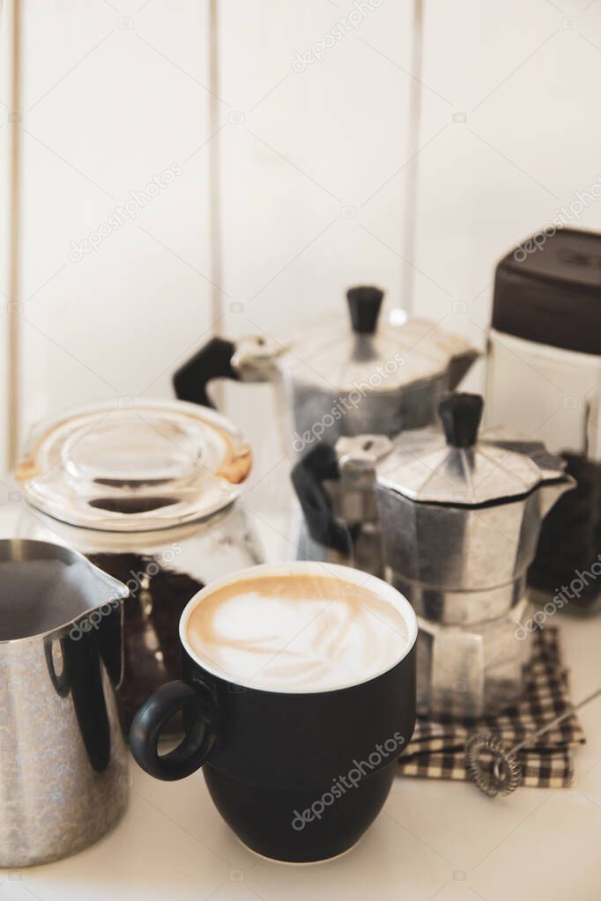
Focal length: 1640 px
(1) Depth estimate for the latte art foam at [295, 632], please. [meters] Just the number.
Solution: 0.676
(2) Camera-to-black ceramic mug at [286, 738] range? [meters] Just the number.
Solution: 0.633
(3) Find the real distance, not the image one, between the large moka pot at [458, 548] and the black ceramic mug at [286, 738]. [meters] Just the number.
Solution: 0.139
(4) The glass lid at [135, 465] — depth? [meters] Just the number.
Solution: 0.737
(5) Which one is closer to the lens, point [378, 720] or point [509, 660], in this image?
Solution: point [378, 720]
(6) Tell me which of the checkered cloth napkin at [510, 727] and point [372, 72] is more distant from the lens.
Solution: point [372, 72]
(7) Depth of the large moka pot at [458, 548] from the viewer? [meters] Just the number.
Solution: 0.728
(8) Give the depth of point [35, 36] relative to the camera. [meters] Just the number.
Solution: 0.967
